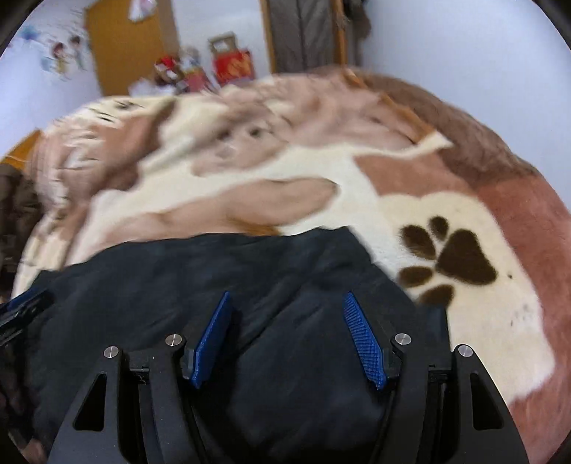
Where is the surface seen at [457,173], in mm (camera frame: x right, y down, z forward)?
(255, -89, 259)

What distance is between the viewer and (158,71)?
4.331 ft

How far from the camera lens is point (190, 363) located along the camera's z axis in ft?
0.201

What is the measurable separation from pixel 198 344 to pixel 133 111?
709 mm

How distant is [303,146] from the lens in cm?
38.6

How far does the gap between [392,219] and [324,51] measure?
9.655 feet

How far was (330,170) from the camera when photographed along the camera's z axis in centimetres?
32.3

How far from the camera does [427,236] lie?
0.699ft

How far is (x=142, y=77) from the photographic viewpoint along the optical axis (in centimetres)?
140.7

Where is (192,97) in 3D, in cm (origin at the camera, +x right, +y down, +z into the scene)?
(-27.4, -39.9, 54.5)

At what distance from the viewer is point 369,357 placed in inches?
2.84

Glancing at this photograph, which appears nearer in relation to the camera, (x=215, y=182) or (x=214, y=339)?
(x=214, y=339)

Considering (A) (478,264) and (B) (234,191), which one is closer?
(A) (478,264)

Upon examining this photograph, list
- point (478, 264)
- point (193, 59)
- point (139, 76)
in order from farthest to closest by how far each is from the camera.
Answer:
1. point (193, 59)
2. point (139, 76)
3. point (478, 264)

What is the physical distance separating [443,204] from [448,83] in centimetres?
134.3

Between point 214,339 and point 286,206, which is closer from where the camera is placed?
point 214,339

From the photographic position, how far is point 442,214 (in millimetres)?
225

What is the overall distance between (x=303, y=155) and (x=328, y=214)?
15.2 cm

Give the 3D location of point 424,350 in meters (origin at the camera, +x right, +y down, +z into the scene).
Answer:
(0.048, 0.041, 0.060)

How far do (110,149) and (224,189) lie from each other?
1.254 feet

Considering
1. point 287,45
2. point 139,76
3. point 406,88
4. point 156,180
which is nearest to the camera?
point 156,180

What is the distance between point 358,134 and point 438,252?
0.289m

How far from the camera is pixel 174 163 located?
0.426m
